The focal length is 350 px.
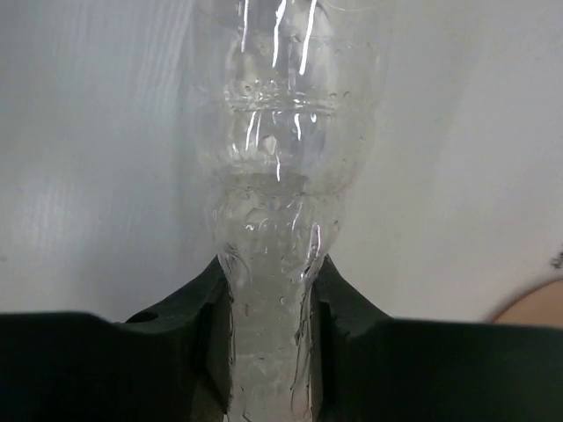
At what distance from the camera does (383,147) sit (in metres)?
0.187

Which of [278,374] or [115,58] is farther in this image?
[115,58]

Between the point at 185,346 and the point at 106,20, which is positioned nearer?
the point at 185,346

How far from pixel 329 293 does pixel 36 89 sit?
5.92 inches

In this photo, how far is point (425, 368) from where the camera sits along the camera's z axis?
3.1 cm

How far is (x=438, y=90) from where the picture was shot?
18.7 centimetres

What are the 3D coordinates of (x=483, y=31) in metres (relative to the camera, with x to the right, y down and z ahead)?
(0.105, -0.096, 0.185)

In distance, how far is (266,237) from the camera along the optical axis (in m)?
0.121

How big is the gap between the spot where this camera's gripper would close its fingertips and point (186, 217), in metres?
0.053

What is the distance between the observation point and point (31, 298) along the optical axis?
164mm

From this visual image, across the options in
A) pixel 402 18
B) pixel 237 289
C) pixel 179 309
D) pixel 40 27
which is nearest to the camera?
pixel 179 309

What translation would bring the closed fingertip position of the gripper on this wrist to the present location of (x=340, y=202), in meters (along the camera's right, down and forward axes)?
(0.034, -0.022, 0.037)

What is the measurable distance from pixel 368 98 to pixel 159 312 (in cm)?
14.6

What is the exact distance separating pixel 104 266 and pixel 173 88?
0.093 metres

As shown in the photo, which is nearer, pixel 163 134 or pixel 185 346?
pixel 185 346

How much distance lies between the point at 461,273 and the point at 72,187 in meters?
0.222

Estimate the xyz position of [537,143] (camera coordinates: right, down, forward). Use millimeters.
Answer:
(151, -39, 208)

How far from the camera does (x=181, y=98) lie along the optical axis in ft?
0.524

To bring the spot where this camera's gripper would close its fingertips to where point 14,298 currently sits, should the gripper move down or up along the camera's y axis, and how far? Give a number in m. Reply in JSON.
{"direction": "down", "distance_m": 0.024}

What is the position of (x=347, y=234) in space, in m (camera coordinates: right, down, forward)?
(0.033, 0.014, 0.192)

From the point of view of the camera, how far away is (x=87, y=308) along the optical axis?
0.171 metres

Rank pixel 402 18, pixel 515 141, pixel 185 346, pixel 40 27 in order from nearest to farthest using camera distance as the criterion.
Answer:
pixel 185 346
pixel 40 27
pixel 402 18
pixel 515 141

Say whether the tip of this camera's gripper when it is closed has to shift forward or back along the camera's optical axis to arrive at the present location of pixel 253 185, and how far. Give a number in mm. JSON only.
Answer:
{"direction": "back", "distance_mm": 20}

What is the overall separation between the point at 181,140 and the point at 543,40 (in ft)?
0.680

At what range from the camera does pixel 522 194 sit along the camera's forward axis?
21.4 cm

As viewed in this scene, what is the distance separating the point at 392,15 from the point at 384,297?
0.509 ft

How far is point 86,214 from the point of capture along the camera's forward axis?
0.530 feet
